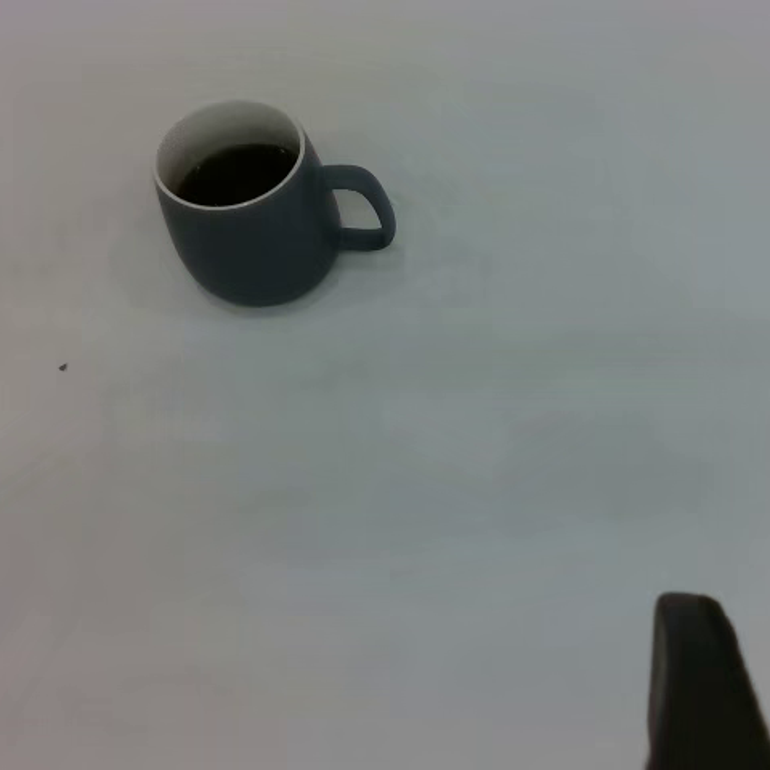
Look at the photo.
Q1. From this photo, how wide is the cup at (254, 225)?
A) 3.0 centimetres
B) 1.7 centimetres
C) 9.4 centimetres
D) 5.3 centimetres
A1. C) 9.4 centimetres

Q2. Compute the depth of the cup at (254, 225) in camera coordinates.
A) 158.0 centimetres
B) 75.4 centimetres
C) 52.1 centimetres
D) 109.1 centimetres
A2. C) 52.1 centimetres

